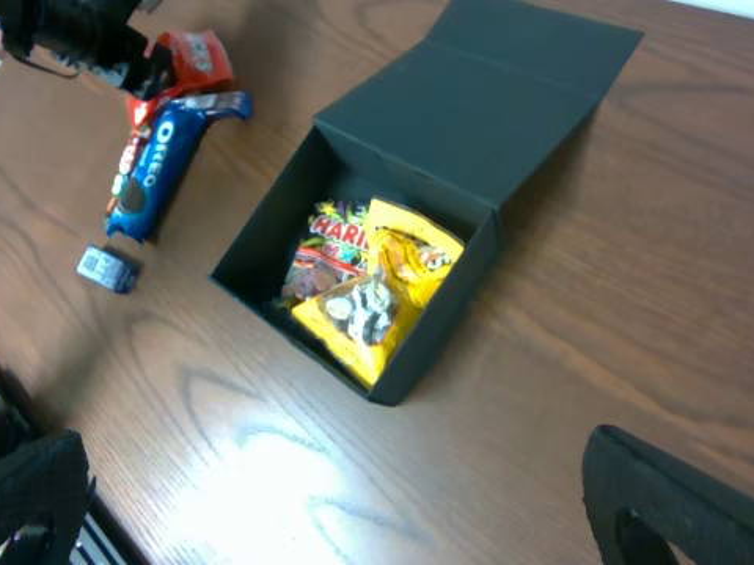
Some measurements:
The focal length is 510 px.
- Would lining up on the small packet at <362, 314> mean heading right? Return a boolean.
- true
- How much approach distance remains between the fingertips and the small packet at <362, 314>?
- 302 millimeters
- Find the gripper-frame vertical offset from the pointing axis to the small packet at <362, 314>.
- down: 131 millimeters
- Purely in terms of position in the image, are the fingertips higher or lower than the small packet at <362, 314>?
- lower
